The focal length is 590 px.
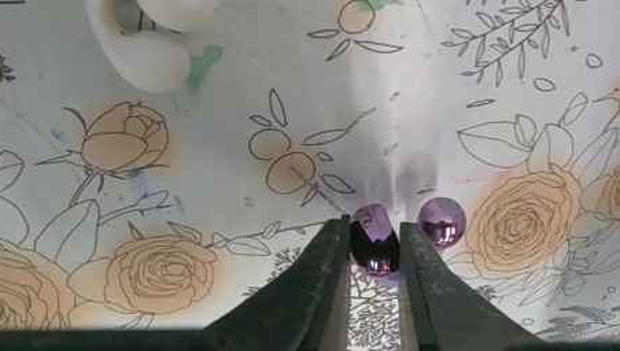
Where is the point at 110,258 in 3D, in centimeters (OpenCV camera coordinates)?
(-4.8, 2.0, 15.0)

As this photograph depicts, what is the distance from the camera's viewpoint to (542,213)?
17.7 cm

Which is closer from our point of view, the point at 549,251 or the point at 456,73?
the point at 456,73

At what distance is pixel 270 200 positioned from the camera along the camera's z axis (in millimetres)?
152

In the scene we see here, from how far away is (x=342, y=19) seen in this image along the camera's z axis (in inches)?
5.14

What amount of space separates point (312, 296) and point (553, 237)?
118 mm

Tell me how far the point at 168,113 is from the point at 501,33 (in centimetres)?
8.1

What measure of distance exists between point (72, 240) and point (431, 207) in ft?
0.297

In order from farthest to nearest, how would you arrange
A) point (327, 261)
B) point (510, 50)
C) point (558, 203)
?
point (558, 203), point (510, 50), point (327, 261)

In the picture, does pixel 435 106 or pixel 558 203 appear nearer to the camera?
pixel 435 106

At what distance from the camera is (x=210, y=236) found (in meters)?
0.154

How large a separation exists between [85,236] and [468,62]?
101 mm

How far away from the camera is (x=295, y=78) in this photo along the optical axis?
13.6cm

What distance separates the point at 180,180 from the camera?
0.470ft

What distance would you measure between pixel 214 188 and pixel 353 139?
3.6 centimetres

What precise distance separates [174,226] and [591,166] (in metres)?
0.122

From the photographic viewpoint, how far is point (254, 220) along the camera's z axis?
0.505 ft

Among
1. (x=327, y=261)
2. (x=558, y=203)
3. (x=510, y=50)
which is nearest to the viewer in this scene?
(x=327, y=261)

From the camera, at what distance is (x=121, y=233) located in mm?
148

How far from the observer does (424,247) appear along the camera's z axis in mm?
121

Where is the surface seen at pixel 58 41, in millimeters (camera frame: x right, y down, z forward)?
(-49, -26, 121)

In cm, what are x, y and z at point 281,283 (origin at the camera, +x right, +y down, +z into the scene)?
(-0.4, 1.8, 10.3)

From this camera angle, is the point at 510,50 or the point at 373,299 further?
the point at 373,299
